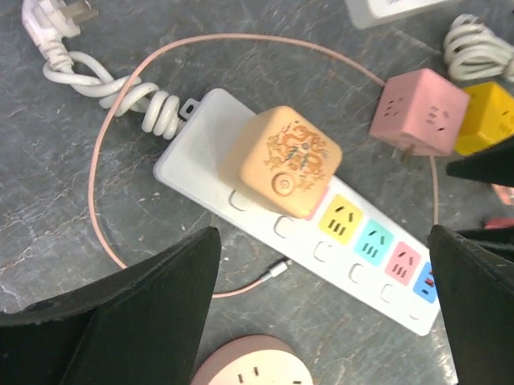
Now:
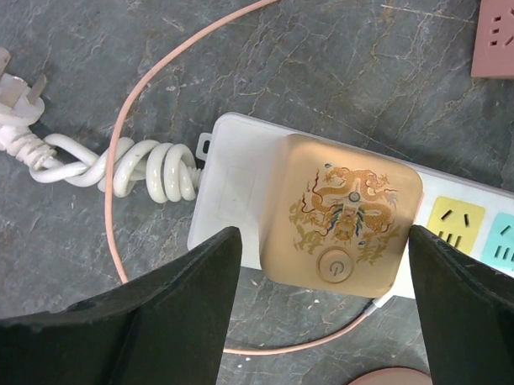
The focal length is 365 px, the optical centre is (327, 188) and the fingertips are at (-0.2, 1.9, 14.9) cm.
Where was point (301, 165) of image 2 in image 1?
[282, 115]
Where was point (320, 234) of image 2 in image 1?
[280, 161]
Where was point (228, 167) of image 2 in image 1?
[209, 123]
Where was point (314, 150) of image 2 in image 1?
[291, 111]
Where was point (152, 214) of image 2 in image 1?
[123, 143]
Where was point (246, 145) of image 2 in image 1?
[226, 112]
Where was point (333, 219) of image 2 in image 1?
[290, 154]
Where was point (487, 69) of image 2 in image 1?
[380, 128]
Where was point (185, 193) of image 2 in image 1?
[168, 132]
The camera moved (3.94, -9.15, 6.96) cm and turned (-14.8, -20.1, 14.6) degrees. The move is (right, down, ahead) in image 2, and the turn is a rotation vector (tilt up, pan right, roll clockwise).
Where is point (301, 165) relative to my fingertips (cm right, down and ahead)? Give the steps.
Same point in image 1: (282, 115)
Lens distortion: small
With the camera's turn undone = (282, 115) rotated by (14.8, 20.1, -14.6) degrees = (381, 6)
Parallax in y = 6 - 165 = -159 px
Pixels from centre = 6 - 188 = -182 px
Depth = (focal length · move down - pixels from centre · move ahead) / parallax = (365 · (-9.15) - (-182) · 6.96) / (-159) = (-3339.75 - (-1266.72)) / (-159) = -2073.03 / (-159) = 13.0 cm
Right of the camera = (x - centre x) · depth / focal length = (301 - 327) · 13.0 / 365 = -0.9 cm
Down from the camera = (y - centre y) · depth / focal length = (165 - 188) · 13.0 / 365 = -0.8 cm
From the fingertips = (right, down, depth) - fingertips = (-0.9, -0.8, 13.0) - (-0.2, 1.9, 14.9) = (-0.7, -2.7, -1.9) cm
Between the fingers? no
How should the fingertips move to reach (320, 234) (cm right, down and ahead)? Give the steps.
Same point in image 1: (280, 161)
Lens distortion: small
With the camera's turn undone = (280, 161) rotated by (14.8, 20.1, -14.6) degrees = (391, 58)
Parallax in y = 58 - 234 = -176 px
Pixels from centre = 58 - 188 = -130 px
Depth = (focal length · move down - pixels from centre · move ahead) / parallax = (365 · (-9.15) - (-130) · 6.96) / (-176) = (-3339.75 - (-904.8)) / (-176) = -2434.95 / (-176) = 13.8 cm
Right of the camera = (x - centre x) · depth / focal length = (320 - 327) · 13.8 / 365 = -0.3 cm
Down from the camera = (y - centre y) · depth / focal length = (234 - 188) · 13.8 / 365 = 1.7 cm
From the fingertips = (right, down, depth) - fingertips = (-0.3, 1.7, 13.8) - (-0.2, 1.9, 14.9) = (-0.1, -0.2, -1.1) cm
Between the fingers? yes
